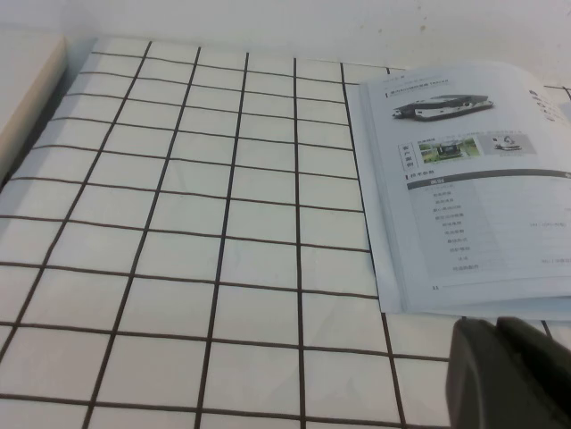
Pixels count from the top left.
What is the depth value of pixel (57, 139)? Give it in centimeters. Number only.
41.3

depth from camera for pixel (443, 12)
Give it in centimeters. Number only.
55.5

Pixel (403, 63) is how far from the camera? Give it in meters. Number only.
0.591

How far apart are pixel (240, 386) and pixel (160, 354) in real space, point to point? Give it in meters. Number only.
0.045

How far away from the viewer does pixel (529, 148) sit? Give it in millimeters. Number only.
421

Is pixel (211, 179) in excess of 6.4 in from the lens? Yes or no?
yes

